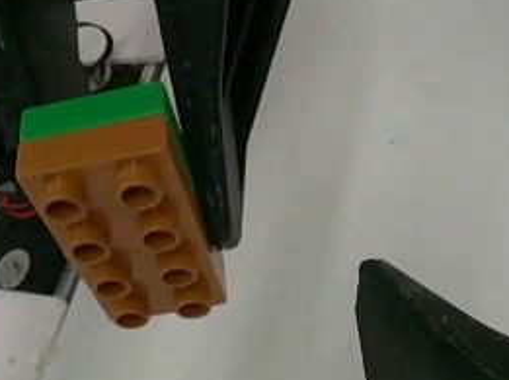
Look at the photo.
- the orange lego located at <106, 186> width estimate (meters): 0.03
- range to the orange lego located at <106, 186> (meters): 0.16
